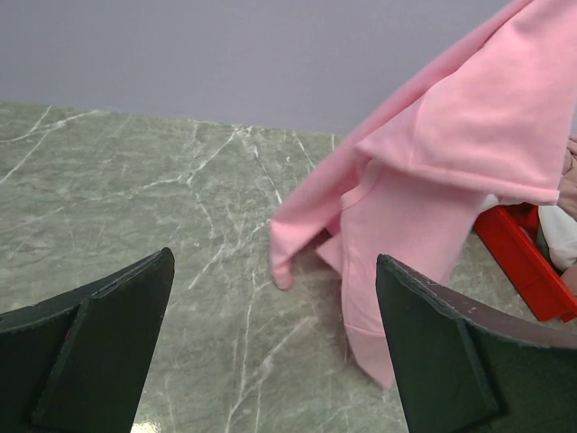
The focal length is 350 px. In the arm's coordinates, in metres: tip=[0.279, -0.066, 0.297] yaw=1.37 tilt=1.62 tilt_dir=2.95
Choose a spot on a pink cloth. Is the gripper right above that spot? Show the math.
Pink cloth: at (475, 128)
Going straight down, the gripper lands at: (196, 418)
Gap right in the picture ≈ 0.124 m
Gap up in the picture ≈ 0.112 m
Picture right, in the arm's axes = (cos(yaw), sin(yaw)) = (cos(1.37), sin(1.37)) = (0.199, 0.980)
Picture up, in the arm's axes = (-sin(yaw), cos(yaw)) = (-0.980, 0.199)
Move = gap right · picture right + gap up · picture up = 0.124 · (0.199, 0.980) + 0.112 · (-0.980, 0.199) = (-0.085, 0.144) m
Target = tip + move = (0.279, -0.066) + (-0.085, 0.144) = (0.194, 0.078) m
Distance to move = √((-0.085)² + 0.144²) = 0.167 m
Lined up (within 0.02 m)? 0.167 ≥ 0.02, so no
